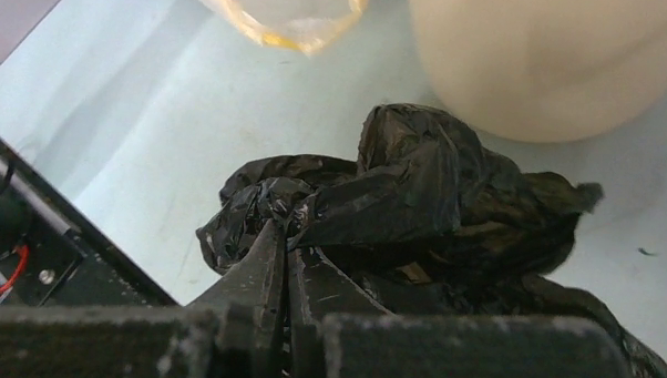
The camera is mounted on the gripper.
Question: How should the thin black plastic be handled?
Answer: Grip gently to avoid tearing it

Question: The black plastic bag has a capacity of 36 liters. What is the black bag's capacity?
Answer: 36 liters

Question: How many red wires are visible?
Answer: There is one red wire.

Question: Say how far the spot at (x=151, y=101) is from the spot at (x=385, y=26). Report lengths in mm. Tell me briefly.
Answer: Estimated: 272mm.

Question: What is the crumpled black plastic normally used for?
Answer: Holding trash or carrying items

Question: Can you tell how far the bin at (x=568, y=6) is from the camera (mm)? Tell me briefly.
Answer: About 247mm from the camera.

